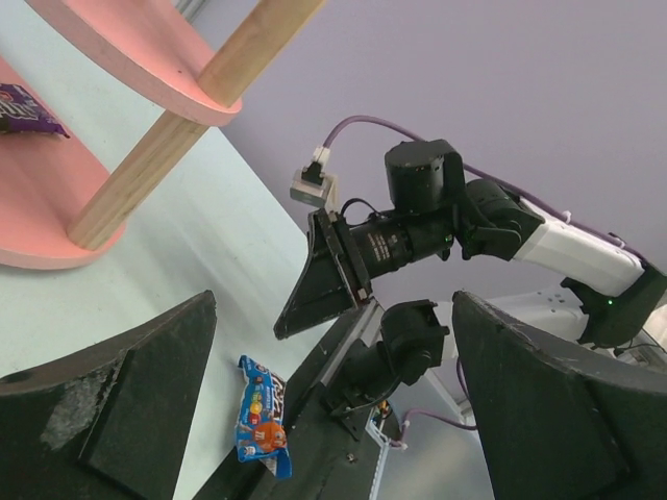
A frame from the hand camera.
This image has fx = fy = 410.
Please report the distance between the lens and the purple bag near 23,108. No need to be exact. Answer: 0.35 metres
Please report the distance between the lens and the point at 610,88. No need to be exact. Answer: 0.70 metres
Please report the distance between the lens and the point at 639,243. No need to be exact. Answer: 0.73 metres
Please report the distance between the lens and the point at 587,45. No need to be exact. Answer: 0.69 metres
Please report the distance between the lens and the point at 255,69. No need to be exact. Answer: 0.27 metres
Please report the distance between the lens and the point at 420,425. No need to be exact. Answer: 0.66 metres
